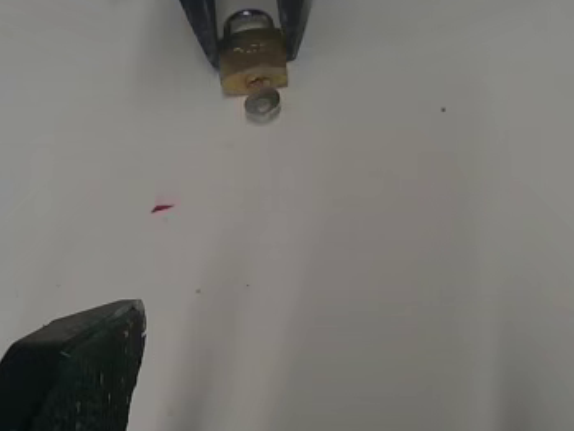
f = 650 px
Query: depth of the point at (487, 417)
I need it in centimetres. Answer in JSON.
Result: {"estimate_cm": 14.9}
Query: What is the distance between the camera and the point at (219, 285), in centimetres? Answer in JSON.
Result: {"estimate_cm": 18.6}
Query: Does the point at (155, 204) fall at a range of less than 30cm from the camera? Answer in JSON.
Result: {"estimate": true}
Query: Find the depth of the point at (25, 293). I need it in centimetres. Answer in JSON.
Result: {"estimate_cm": 19.7}
